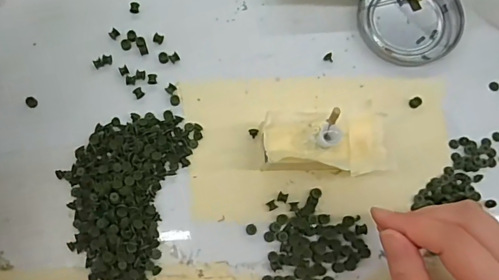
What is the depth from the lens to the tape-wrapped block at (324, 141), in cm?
30.0
